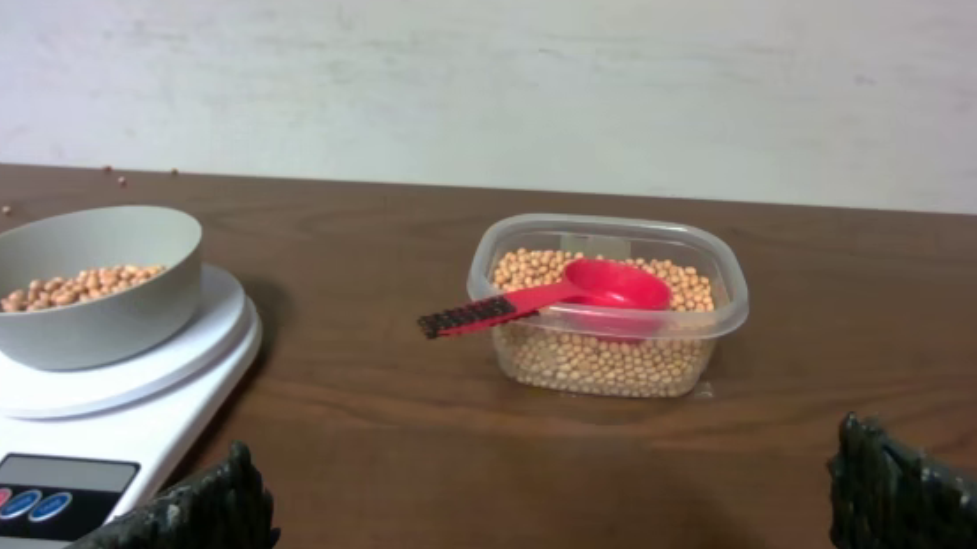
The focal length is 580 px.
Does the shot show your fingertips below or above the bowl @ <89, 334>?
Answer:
The fingertips appear below the bowl @ <89, 334> in the shot.
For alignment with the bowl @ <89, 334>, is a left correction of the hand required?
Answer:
Yes
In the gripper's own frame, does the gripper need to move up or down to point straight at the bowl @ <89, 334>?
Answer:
It's down in the gripper's frame.
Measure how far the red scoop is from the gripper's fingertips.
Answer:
The red scoop is 25.2 cm away.
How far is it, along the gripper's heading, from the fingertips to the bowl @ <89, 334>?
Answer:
17.1 cm in the pointing direction.
